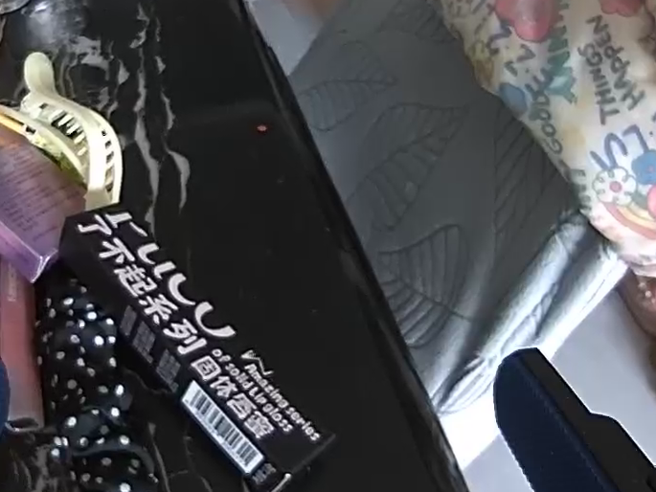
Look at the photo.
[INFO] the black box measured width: 1.1 in.
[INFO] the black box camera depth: 7.1 in.
